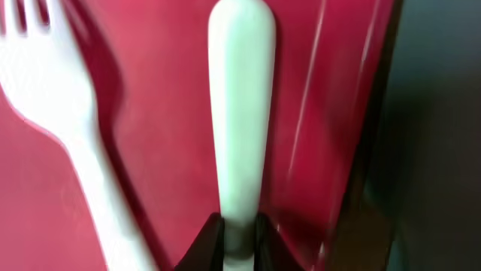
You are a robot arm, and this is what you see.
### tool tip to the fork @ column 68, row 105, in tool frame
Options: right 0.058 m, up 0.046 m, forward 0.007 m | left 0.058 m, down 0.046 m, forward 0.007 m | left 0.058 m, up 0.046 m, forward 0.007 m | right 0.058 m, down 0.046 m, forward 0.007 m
left 0.058 m, up 0.046 m, forward 0.007 m

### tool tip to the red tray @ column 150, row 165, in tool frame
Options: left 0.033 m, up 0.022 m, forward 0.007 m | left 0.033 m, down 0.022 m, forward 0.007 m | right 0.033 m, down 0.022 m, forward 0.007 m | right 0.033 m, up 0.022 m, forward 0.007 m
left 0.033 m, up 0.022 m, forward 0.007 m

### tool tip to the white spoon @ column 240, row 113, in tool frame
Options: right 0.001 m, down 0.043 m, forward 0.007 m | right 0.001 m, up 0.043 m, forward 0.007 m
right 0.001 m, up 0.043 m, forward 0.007 m

